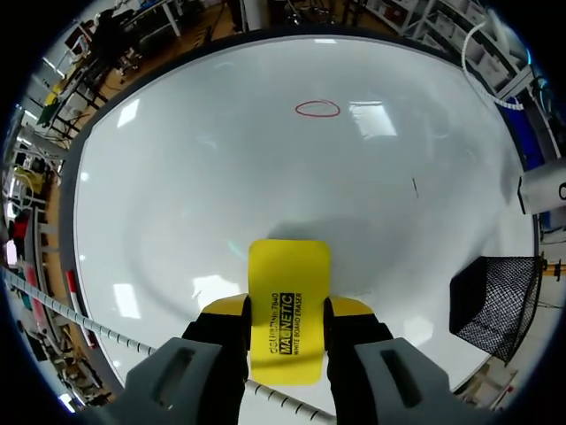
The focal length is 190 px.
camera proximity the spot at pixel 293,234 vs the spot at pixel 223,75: The spot at pixel 293,234
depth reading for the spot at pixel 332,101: 14.8 cm
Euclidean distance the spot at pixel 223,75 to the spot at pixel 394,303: 28.5 cm
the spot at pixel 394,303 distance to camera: 12.4 cm
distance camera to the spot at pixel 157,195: 14.2 cm
